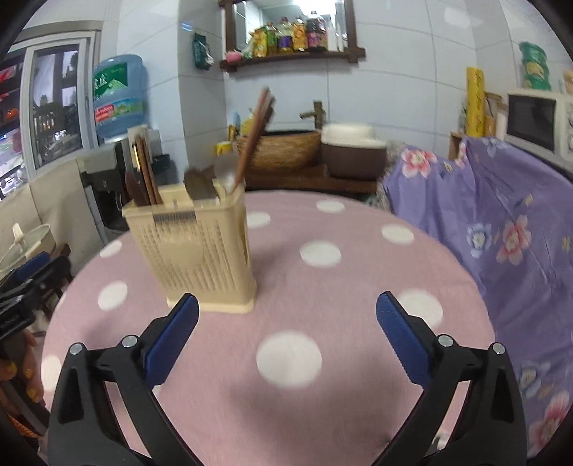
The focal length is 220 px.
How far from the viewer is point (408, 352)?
71 mm

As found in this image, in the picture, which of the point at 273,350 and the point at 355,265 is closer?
the point at 273,350

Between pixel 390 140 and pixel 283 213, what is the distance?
2.810 feet

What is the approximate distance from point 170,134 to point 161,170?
7.62 inches

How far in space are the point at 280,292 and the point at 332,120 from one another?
1.019 meters

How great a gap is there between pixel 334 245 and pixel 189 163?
2.692ft

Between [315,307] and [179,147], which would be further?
[179,147]

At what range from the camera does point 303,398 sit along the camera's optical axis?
0.565ft

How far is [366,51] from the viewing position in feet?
2.583

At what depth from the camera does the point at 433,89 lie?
78.6cm

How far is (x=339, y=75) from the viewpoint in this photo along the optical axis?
900mm

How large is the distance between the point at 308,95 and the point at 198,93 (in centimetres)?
55.9

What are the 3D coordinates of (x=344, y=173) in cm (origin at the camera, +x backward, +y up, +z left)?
(-70.8, 20.0, -19.4)

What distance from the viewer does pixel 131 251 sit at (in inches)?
16.29

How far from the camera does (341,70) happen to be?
88.2 centimetres

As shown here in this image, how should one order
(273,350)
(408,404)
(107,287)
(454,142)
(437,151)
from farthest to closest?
(437,151) → (454,142) → (107,287) → (273,350) → (408,404)

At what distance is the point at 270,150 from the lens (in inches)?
30.44

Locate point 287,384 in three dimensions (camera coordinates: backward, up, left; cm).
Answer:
(-18.7, -15.3, -0.1)

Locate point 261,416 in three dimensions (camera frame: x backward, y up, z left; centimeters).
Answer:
(-15.6, -17.3, 2.3)

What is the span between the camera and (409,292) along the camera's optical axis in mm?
279

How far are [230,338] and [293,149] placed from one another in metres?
0.693

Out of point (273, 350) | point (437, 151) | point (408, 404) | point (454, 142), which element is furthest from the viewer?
point (437, 151)

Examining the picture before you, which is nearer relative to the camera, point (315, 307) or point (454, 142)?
point (315, 307)
